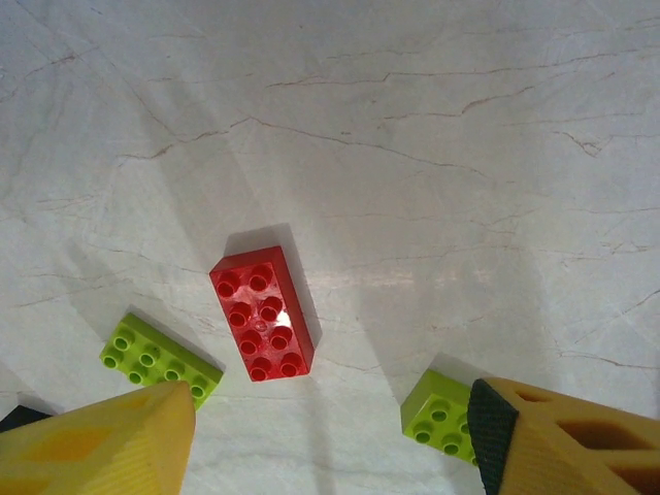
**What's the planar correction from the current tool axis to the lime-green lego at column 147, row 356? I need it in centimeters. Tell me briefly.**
It's 10.0cm to the left and 7.9cm down.

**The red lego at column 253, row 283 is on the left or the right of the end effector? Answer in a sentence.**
Compared with the jaws, the red lego at column 253, row 283 is off to the left.

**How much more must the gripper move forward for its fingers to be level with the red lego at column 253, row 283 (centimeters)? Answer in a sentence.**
Measured along the approach axis, the fingertips are short of the red lego at column 253, row 283 by 9.1cm.

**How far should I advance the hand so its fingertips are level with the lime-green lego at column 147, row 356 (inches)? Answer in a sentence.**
Along where the gripper points, the separation between its tips and the lime-green lego at column 147, row 356 is 4.1in.

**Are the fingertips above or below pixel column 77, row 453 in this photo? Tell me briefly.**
The fingertips appear above pixel column 77, row 453 in the photo.

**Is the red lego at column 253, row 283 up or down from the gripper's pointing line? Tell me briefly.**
Go down.

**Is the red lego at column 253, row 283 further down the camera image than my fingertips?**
No.

